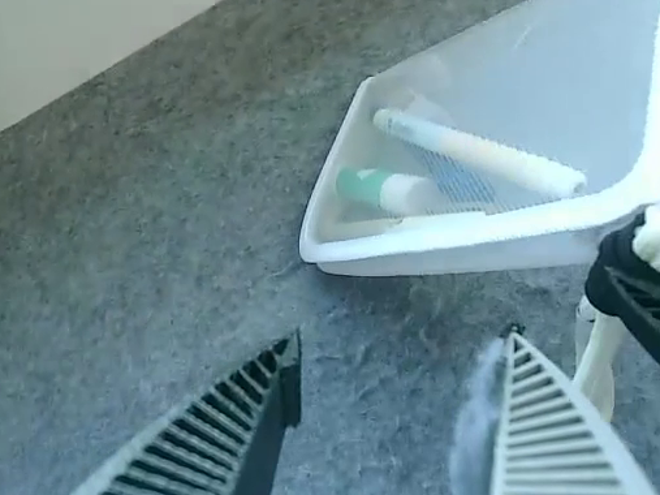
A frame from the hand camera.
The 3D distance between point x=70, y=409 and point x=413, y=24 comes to 0.321 m.
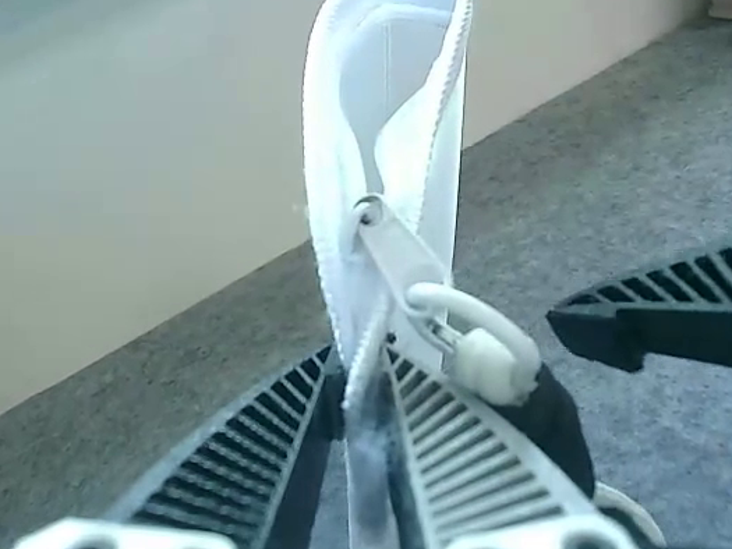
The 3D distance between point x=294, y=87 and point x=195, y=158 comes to 0.094 m.
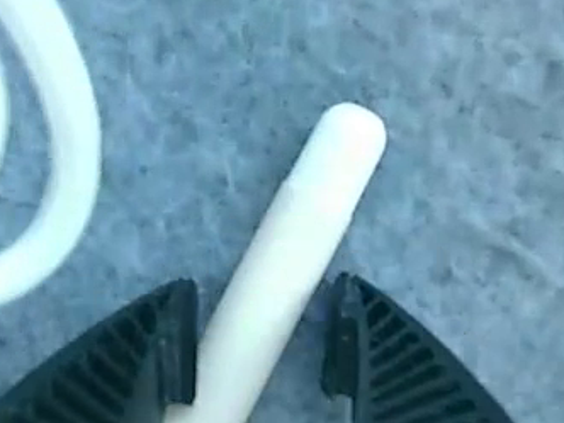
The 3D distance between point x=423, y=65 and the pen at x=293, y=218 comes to 0.034 m.
